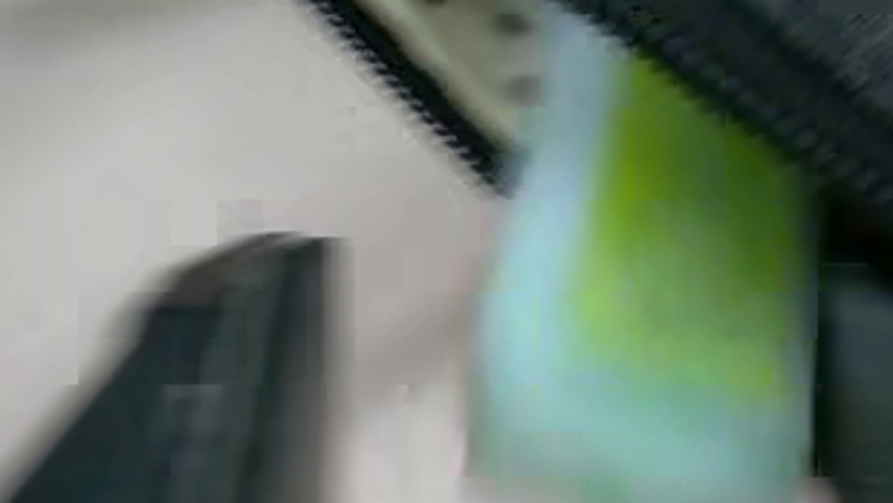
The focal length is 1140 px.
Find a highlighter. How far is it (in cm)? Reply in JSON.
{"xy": [651, 299], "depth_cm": 8.4}
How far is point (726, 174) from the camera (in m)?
0.090
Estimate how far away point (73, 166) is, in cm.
19.5
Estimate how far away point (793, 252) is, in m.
0.088
